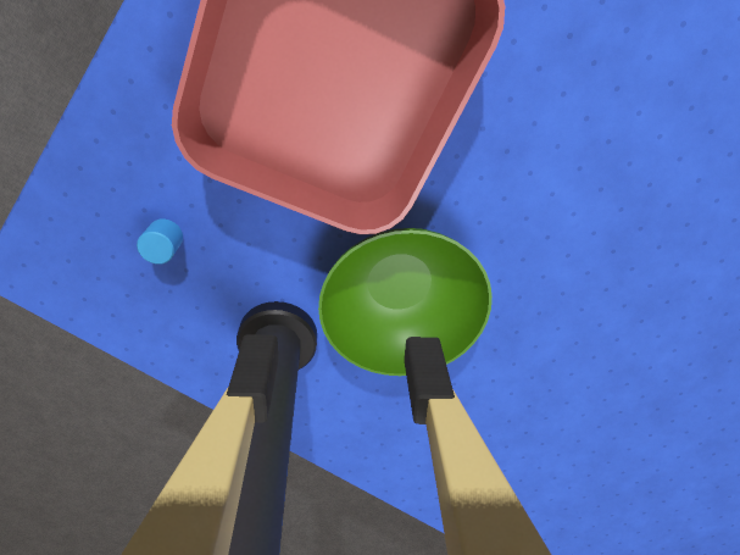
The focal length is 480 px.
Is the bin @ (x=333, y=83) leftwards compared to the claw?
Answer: yes
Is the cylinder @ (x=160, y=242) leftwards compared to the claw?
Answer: yes
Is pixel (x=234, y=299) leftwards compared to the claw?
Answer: yes
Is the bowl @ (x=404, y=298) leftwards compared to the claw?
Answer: no
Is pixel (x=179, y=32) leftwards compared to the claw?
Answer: yes
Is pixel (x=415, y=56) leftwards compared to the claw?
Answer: no
